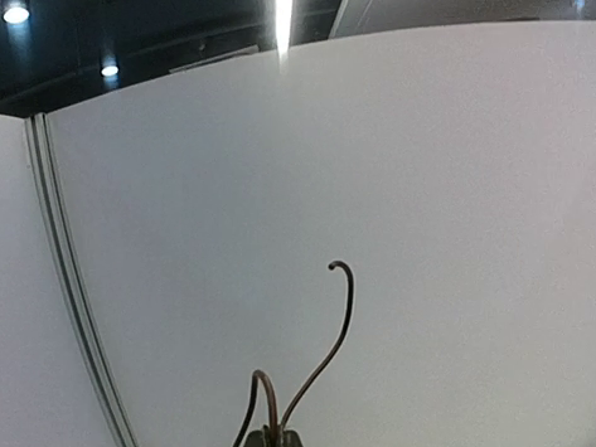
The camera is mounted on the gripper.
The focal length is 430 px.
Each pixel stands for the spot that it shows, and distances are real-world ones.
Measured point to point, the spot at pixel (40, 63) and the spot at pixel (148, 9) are 1370 mm apart.
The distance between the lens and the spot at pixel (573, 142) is 666 mm.
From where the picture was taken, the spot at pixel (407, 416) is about 697 mm away.
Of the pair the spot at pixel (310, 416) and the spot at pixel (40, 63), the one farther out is the spot at pixel (40, 63).
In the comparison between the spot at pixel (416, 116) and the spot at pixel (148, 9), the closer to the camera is the spot at pixel (416, 116).
